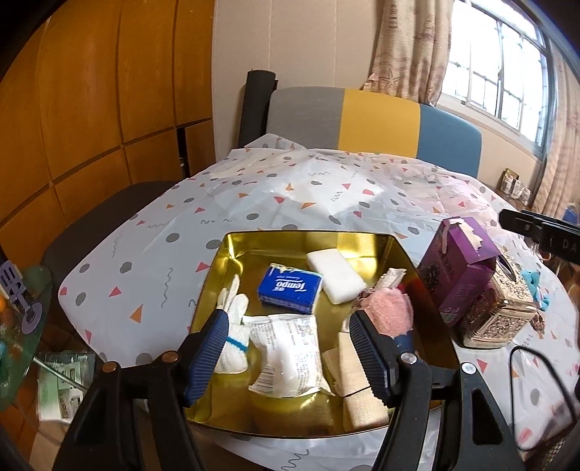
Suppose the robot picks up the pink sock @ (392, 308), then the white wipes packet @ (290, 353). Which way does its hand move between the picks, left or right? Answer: left
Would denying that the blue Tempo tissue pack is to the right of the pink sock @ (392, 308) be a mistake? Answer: no
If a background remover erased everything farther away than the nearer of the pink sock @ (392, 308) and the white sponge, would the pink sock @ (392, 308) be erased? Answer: no
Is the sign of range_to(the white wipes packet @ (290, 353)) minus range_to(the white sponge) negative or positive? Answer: negative
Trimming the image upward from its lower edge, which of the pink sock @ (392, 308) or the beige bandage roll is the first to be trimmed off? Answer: the beige bandage roll
